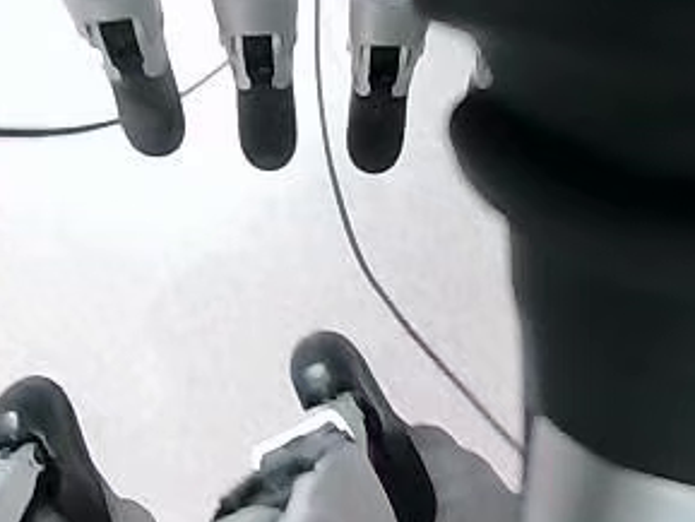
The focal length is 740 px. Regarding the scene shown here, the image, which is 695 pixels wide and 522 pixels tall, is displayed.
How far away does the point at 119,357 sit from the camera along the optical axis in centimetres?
63.8

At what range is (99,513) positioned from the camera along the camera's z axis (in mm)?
612

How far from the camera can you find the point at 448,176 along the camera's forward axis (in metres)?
0.613

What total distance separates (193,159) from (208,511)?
0.308 m

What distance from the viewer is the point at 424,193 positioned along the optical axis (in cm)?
61.4

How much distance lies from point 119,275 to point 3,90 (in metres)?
0.188

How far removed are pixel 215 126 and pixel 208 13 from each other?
0.299 ft

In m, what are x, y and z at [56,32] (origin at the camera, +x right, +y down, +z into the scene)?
(-0.250, -0.192, 0.653)

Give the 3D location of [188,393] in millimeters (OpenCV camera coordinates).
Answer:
(-141, 116, 633)

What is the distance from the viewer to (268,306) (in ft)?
2.059

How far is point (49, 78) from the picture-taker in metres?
0.652

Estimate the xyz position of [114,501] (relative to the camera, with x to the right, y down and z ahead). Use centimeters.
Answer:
(-21.3, 21.7, 63.8)

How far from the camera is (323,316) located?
0.622m

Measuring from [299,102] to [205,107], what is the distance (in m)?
0.080

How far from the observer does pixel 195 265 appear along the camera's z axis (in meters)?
0.634

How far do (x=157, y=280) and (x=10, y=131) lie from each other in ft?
0.595

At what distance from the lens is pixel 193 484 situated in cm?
63.3
